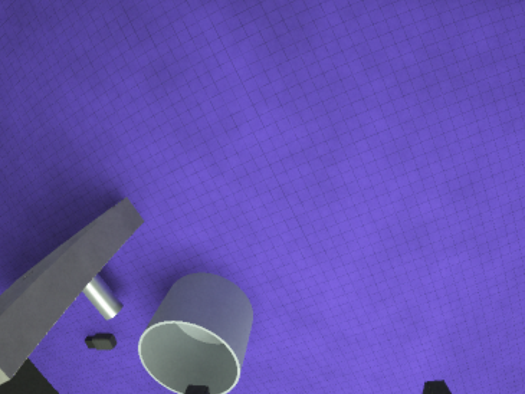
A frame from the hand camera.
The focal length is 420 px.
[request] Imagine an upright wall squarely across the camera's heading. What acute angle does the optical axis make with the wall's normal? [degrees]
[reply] 67
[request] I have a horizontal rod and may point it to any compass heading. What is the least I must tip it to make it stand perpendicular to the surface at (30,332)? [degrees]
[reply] 0
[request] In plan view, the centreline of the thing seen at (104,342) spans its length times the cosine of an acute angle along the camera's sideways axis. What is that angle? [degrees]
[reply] 11
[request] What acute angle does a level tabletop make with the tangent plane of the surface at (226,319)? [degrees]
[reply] 89
